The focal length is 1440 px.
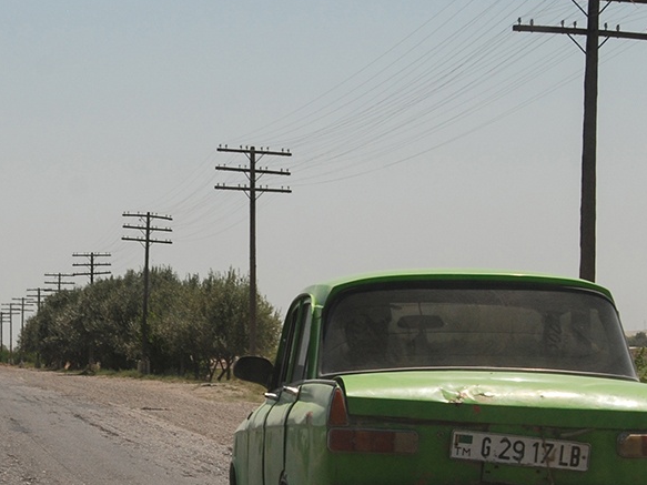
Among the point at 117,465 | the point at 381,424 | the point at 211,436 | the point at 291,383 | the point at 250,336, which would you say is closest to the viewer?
the point at 381,424

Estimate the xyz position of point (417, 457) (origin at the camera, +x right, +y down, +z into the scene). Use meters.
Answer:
(0.41, 0.96, 6.53)

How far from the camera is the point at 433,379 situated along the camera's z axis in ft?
22.8

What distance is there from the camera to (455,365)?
7485mm

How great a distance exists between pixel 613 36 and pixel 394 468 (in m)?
25.7

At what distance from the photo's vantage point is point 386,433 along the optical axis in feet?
21.4

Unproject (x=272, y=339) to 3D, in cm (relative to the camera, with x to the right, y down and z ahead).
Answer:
(-261, 492, 7371)

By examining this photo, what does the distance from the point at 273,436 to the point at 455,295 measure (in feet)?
4.07

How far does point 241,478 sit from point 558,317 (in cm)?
235

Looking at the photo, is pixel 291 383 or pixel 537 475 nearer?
pixel 537 475

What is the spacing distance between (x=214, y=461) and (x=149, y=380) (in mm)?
59771

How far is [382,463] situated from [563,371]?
1.44m

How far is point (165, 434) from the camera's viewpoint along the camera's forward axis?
2582 centimetres

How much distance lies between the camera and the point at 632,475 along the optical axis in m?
6.71

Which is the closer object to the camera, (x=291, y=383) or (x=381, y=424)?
(x=381, y=424)

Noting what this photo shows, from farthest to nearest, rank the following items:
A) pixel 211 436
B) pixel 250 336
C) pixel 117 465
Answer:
pixel 250 336
pixel 211 436
pixel 117 465

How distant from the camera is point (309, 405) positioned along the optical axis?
7.08 m

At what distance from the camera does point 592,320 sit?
7831mm

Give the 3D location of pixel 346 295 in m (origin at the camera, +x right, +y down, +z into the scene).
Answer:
(0.12, 0.28, 7.73)

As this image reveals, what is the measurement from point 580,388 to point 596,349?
76 cm

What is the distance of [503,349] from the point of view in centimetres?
764

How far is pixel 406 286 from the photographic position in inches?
304

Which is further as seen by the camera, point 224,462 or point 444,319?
point 224,462
